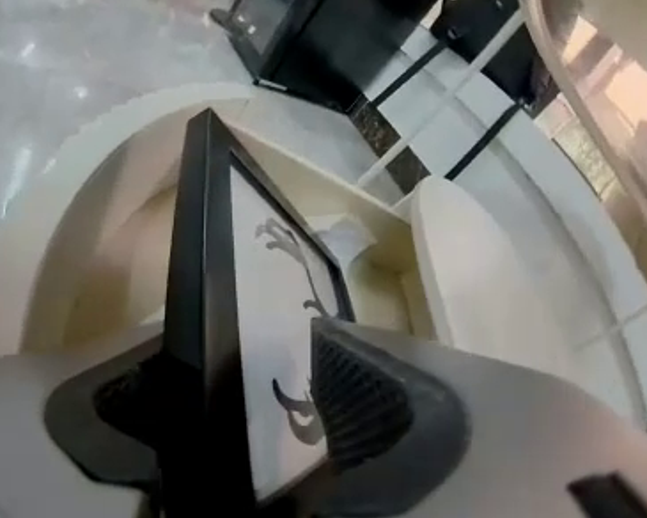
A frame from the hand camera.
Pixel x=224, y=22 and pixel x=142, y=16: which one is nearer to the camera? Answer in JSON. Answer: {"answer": "pixel x=142, y=16"}
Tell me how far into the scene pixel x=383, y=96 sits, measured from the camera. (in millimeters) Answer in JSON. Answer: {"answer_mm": 694}
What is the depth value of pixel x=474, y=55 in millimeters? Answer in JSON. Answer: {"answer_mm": 573}
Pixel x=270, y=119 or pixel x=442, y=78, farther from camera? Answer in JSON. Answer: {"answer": "pixel x=442, y=78"}
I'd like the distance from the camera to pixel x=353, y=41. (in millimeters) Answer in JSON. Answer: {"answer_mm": 629}
